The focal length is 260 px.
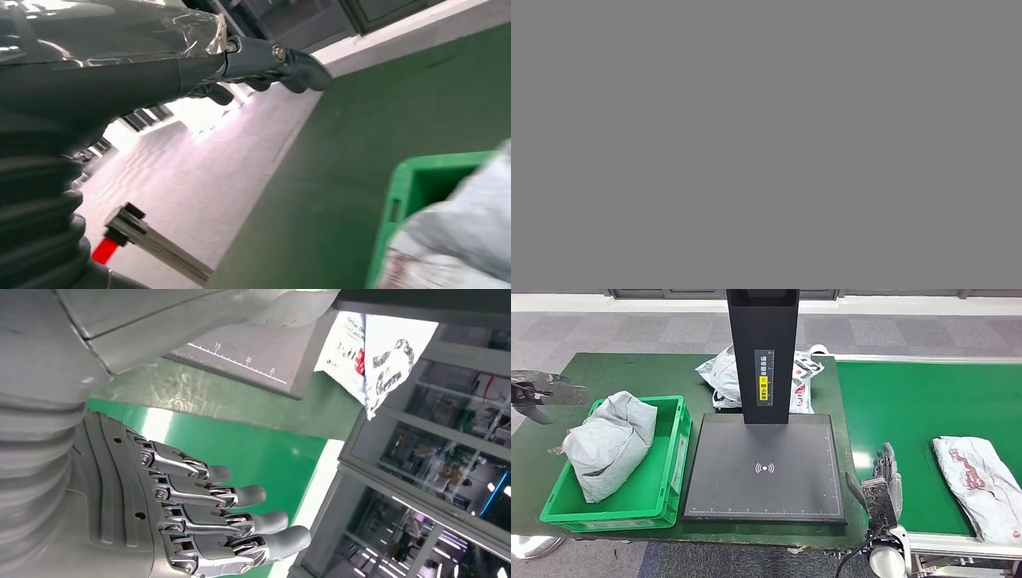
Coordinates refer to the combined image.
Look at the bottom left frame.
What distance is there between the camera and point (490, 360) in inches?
71.32

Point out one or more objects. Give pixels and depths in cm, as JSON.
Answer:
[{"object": "parcel", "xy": [373, 349], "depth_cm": 43.6}]

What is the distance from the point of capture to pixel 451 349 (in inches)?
77.05

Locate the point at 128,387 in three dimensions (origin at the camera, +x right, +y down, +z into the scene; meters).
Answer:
(-0.128, -0.049, 0.264)

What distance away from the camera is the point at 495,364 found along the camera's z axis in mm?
1796

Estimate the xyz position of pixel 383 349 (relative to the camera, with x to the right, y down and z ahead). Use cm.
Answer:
(21.5, -14.7, 43.3)

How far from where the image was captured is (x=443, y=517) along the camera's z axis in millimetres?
1951

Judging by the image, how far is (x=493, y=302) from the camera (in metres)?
0.253

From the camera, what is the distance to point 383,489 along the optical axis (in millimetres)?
2224

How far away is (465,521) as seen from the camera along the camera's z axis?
6.233 ft

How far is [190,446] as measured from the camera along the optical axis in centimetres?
38.2
